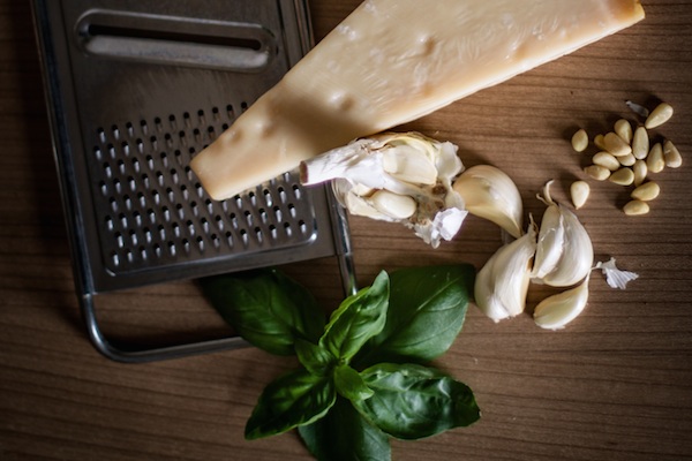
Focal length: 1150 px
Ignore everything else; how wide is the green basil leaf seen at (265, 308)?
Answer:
2.9 cm
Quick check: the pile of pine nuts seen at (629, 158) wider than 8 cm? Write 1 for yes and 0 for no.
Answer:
0
